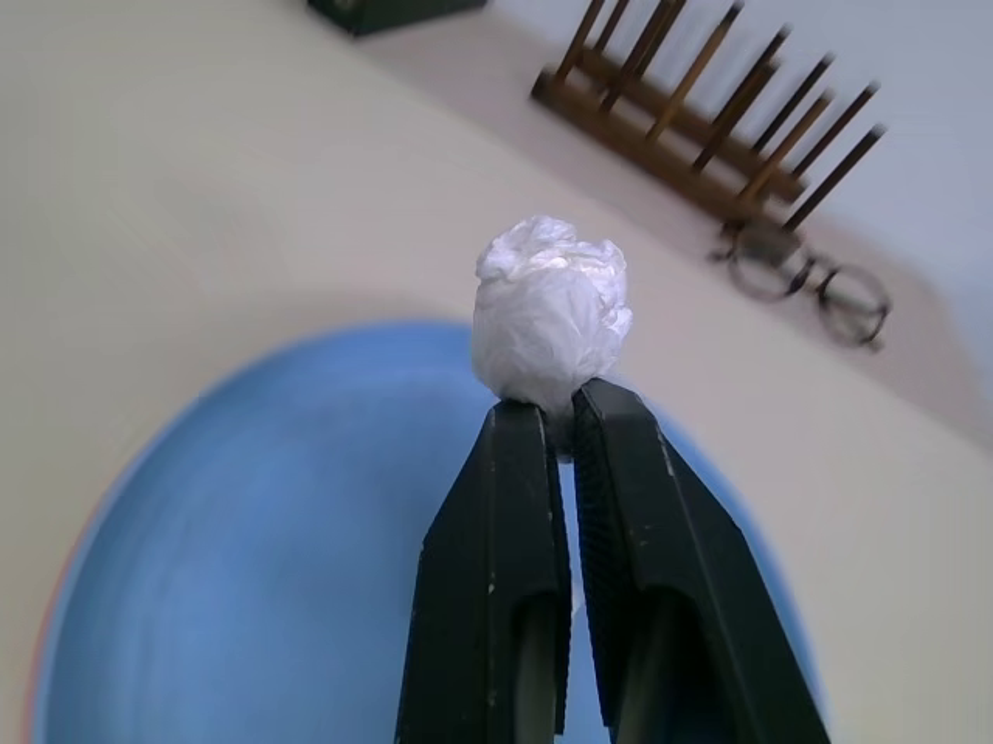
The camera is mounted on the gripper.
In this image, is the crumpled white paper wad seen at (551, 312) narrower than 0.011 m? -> No.
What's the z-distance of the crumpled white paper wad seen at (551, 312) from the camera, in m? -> About 0.090 m from the camera.
